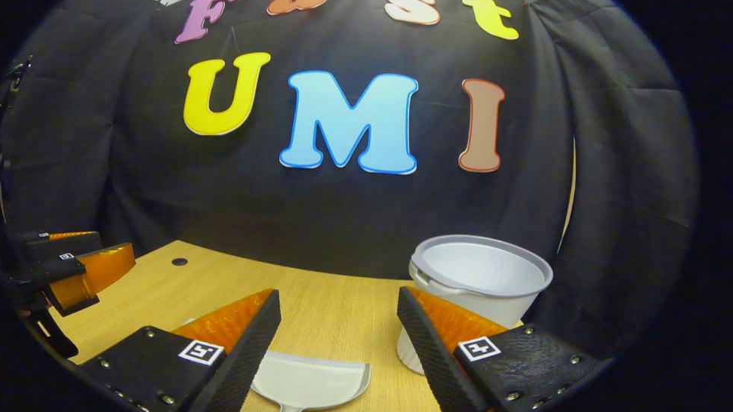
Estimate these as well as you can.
Taking depth into account, what's the distance between the surface at (355, 6) and the surface at (239, 87)?
436 mm
How far is the surface at (383, 108) to the surface at (244, 210)?
That's roughly 463 mm.
What distance is there between the surface at (463, 336) and the surface at (304, 192)?
Around 531 mm, point to point.
Which one's nearer, the surface at (463, 336) or the surface at (244, 210)?
That would be the surface at (463, 336).
Camera distance of the surface at (355, 6)?
Around 467 mm.
I want to know how far the surface at (239, 87) is from the camera.
Its depth is about 492 mm.
Camera distance of the surface at (383, 108)?
524 mm.
